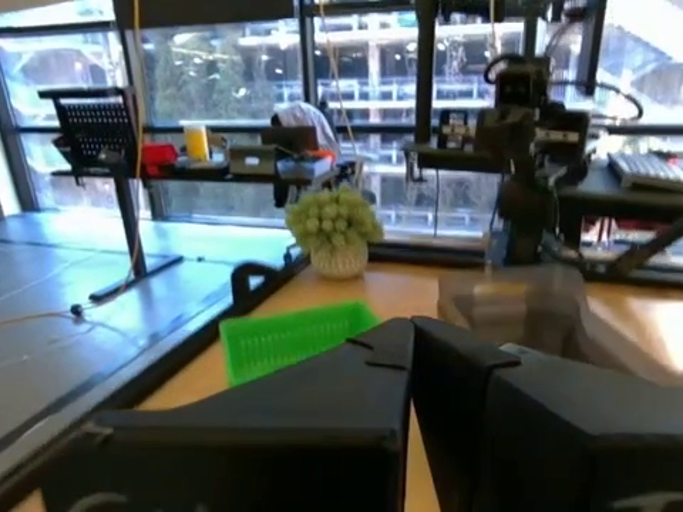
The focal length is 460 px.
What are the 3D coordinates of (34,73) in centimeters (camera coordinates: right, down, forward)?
(-283.1, -169.2, 440.3)

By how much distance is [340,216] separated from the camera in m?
0.733

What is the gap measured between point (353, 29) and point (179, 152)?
1.524 m

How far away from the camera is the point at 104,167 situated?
288.5cm

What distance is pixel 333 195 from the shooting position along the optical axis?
0.757 meters

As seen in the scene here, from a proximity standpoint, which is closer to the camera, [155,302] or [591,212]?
[591,212]

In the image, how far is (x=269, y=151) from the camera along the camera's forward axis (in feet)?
7.460

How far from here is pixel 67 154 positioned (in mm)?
2960

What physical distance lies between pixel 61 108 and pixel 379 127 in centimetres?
201.7

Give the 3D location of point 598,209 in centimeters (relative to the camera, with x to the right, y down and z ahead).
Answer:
(62.6, -11.3, 108.3)

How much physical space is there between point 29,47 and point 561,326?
5.326m

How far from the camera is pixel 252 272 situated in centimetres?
76.5

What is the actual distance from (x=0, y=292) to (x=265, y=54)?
260.6 cm

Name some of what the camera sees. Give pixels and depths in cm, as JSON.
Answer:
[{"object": "green basket", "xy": [293, 339], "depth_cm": 51.1}]

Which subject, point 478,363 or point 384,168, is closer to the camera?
point 478,363

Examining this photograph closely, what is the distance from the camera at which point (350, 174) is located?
2883 millimetres

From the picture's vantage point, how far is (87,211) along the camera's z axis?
17.457ft

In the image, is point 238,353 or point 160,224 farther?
point 160,224
